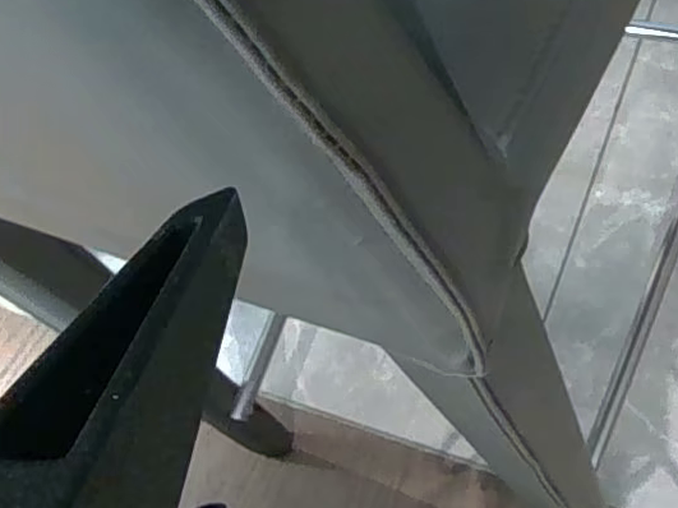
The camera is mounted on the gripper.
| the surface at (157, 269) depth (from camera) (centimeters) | 10 |
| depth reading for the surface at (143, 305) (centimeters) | 10 |
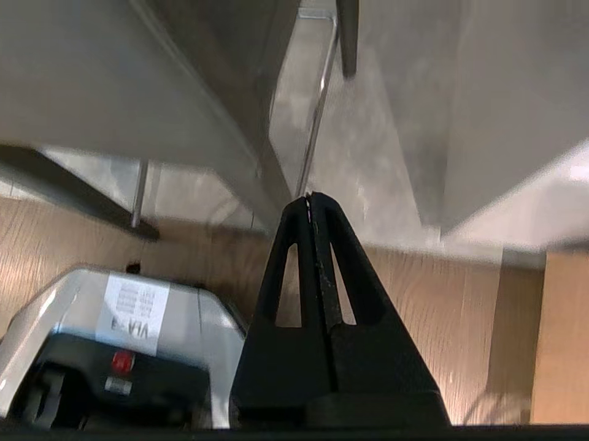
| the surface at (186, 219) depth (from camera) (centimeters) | 83 |
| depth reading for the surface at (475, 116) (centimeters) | 53 |
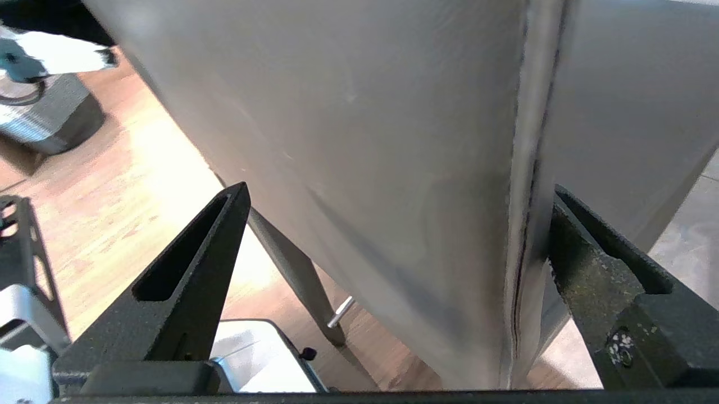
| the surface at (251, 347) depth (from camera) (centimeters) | 60 |
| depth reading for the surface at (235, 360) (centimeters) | 59 |
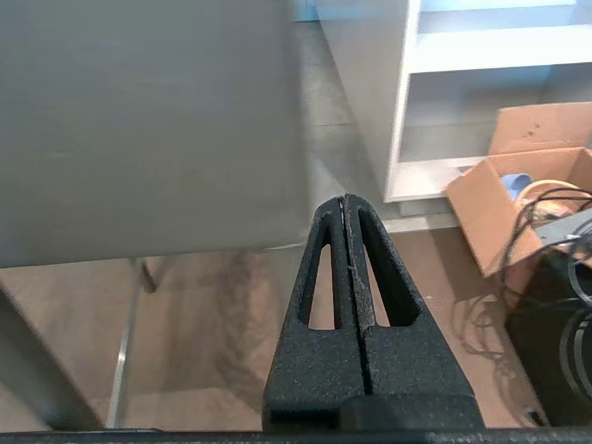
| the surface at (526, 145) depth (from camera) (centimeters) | 92 |
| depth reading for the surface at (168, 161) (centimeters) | 28 |
